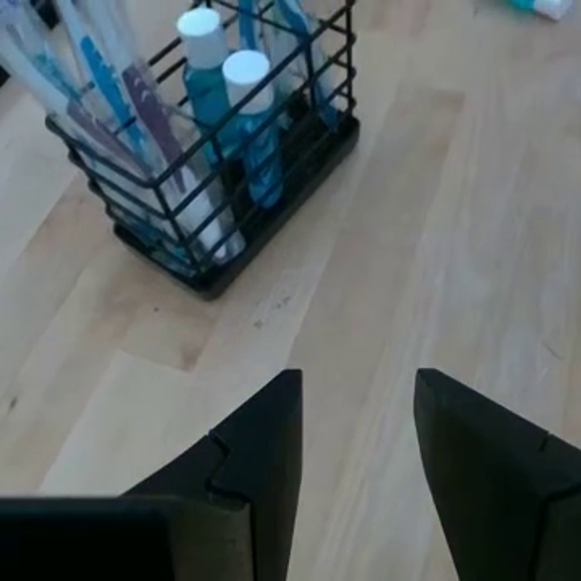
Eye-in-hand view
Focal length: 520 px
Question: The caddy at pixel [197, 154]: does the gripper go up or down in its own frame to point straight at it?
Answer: up

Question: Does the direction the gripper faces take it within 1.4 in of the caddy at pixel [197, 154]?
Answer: nope

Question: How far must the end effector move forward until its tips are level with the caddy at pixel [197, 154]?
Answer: 14.8 cm

